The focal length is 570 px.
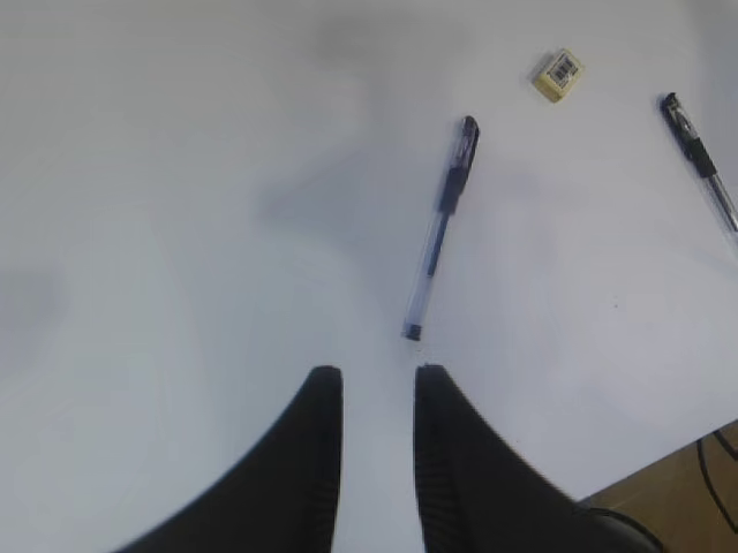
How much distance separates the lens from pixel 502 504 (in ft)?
0.232

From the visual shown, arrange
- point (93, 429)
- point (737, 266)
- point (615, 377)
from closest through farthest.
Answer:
point (93, 429) → point (615, 377) → point (737, 266)

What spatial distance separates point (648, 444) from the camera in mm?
373

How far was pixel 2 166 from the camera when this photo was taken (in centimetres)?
28.8

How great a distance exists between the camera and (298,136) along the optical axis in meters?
0.336

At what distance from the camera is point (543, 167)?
38.4 centimetres

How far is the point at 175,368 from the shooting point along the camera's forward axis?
0.970 ft

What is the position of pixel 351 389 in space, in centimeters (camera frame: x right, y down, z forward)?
(-1.0, 7.5, 32.1)

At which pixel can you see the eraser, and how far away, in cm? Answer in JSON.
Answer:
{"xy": [559, 75], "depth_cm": 38.6}

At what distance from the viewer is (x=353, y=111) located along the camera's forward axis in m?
0.349

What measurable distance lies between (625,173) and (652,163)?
0.026 metres

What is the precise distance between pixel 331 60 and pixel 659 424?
0.317 m

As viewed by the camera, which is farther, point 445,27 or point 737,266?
point 737,266

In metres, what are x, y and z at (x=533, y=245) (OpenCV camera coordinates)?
(0.107, -0.008, 0.372)

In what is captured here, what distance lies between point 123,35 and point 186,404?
205 millimetres

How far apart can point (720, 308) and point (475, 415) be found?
0.391m

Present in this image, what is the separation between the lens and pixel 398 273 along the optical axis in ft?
1.117

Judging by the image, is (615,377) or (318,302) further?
(615,377)
